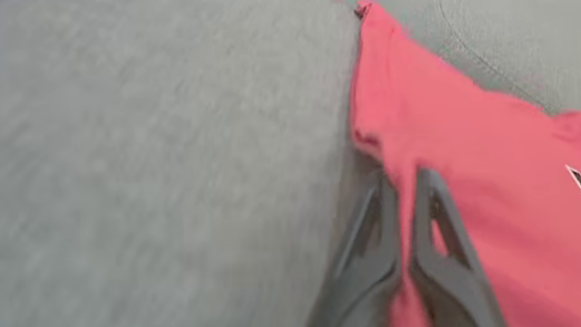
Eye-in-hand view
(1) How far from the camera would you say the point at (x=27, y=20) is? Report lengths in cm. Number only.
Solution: 16.1
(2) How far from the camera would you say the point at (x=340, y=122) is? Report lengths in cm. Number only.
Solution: 19.8
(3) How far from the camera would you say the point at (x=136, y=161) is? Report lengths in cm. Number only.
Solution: 14.4
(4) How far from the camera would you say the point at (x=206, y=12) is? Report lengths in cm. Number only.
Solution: 20.8
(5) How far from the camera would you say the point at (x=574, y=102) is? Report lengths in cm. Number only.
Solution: 48.5
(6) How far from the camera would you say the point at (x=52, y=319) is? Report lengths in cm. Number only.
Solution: 11.1
